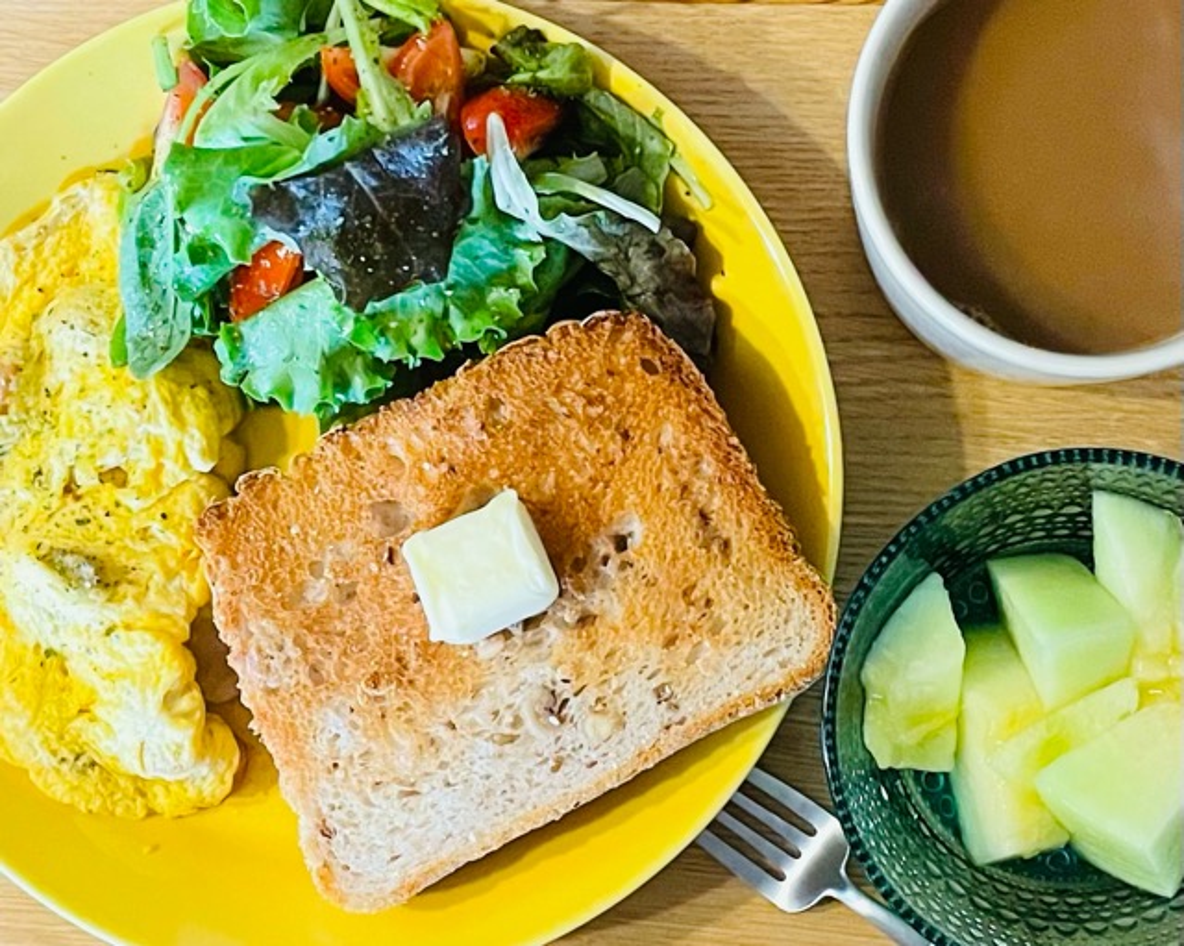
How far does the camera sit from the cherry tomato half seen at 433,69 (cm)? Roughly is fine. 43
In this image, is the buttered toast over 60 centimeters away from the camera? no
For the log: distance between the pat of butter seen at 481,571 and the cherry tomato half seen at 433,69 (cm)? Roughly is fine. 11
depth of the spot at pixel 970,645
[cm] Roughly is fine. 42
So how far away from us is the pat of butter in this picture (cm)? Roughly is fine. 40
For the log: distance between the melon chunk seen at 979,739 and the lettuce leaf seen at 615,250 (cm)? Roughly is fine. 13
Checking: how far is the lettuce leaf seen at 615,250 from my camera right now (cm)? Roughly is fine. 43
